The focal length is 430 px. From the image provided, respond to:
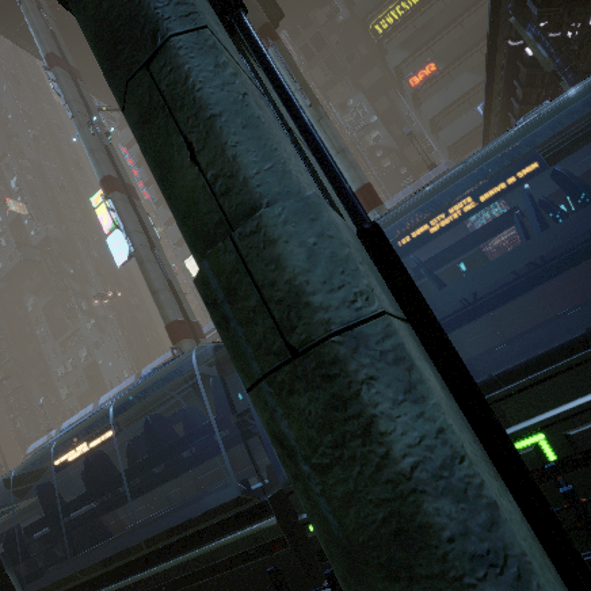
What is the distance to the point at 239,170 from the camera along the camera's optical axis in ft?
6.92

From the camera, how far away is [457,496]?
162 centimetres

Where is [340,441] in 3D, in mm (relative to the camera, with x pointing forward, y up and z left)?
(1728, -599, -181)

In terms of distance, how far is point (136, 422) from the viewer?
36503mm

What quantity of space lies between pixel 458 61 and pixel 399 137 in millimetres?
7106

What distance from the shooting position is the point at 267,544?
237 inches

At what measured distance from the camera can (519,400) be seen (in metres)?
5.18

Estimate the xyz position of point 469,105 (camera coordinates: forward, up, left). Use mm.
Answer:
(39474, 15466, -14229)

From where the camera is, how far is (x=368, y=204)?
1805 cm

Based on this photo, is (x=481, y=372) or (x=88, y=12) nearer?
(x=88, y=12)

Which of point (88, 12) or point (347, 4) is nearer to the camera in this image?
point (88, 12)

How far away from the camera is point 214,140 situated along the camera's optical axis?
2.18 metres

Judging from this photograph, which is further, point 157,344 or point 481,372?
point 157,344

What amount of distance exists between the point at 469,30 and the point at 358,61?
1052 centimetres

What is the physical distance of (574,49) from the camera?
1554 centimetres

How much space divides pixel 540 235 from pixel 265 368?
15.9 feet

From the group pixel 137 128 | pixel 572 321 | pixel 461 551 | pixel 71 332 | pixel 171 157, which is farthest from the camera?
pixel 71 332

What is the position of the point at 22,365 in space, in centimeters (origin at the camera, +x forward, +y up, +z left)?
(6172, -1063, 4141)

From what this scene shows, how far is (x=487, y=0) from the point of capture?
39.9m

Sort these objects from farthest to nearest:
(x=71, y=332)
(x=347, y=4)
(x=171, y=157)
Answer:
1. (x=71, y=332)
2. (x=347, y=4)
3. (x=171, y=157)

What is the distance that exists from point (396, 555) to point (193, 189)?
1.87m

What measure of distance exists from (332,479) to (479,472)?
57 centimetres

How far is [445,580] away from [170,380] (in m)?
7.92
